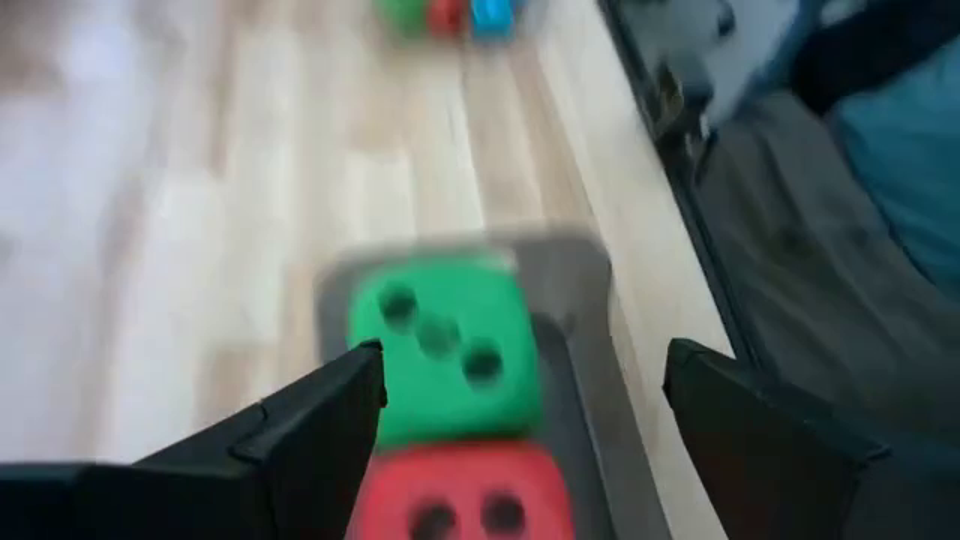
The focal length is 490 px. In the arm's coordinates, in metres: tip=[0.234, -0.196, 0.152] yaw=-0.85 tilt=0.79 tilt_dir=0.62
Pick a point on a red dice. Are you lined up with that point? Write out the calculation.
Red dice: at (465, 495)
Spot straight below the gripper: (488, 418)
Error right in the picture ≈ -0.008 m
Error up in the picture ≈ -0.027 m
Picture right, in the arm's axes = (cos(yaw), sin(yaw)) = (cos(-0.85), sin(-0.85)) = (0.660, -0.751)
Picture up, in the arm's axes = (-sin(yaw), cos(yaw)) = (0.751, 0.660)
Move = error right × picture right + error up × picture up = -0.008 × (0.660, -0.751) + (-0.027) × (0.751, 0.660) = (-0.026, -0.012) m
New position = tip + move = (0.234, -0.196) + (-0.026, -0.012) = (0.208, -0.208) m
Distance to move = √((-0.026)² + (-0.012)²) = 0.029 m
Lined up (within 0.02 m)? 0.029 ≥ 0.02, so no
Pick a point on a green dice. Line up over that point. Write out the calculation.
Green dice: at (438, 348)
Spot straight below the gripper: (488, 418)
Error right in the picture ≈ -0.021 m
Error up in the picture ≈ 0.028 m
Picture right, in the arm's axes = (cos(yaw), sin(yaw)) = (cos(-0.85), sin(-0.85)) = (0.660, -0.751)
Picture up, in the arm's axes = (-sin(yaw), cos(yaw)) = (0.751, 0.660)
Move = error right × picture right + error up × picture up = -0.021 × (0.660, -0.751) + 0.028 × (0.751, 0.660) = (0.007, 0.034) m
New position = tip + move = (0.234, -0.196) + (0.007, 0.034) = (0.241, -0.162) m
Distance to move = √(0.007² + 0.034²) = 0.035 m
Already lined up (within 0.02 m)? 0.035 ≥ 0.02, so no
